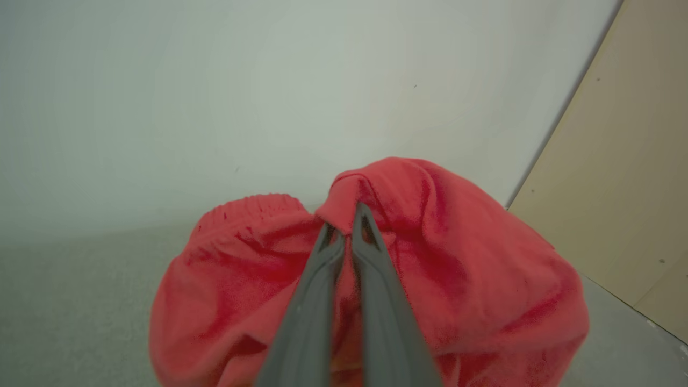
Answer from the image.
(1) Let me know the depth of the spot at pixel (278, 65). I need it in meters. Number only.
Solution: 0.429
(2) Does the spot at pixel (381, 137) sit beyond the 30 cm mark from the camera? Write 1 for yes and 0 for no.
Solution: 1
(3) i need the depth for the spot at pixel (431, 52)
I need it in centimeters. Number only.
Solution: 58.7
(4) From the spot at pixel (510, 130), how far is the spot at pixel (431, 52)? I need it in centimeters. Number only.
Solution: 55.3
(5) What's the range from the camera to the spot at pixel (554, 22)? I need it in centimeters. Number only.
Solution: 76.6
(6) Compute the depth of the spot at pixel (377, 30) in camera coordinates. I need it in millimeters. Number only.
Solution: 494
